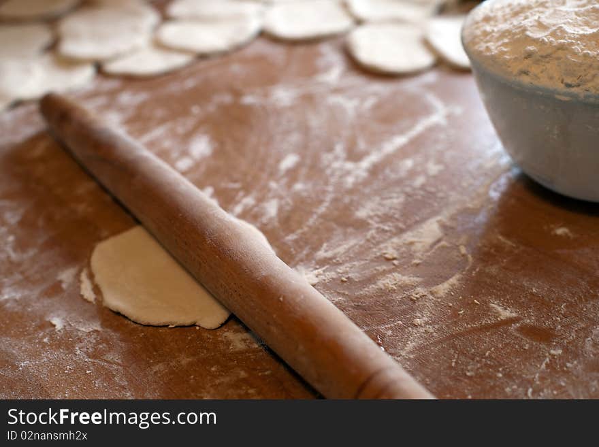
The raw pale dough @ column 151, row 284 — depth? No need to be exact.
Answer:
23 inches.
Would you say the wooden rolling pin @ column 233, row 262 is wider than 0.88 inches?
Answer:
Yes.
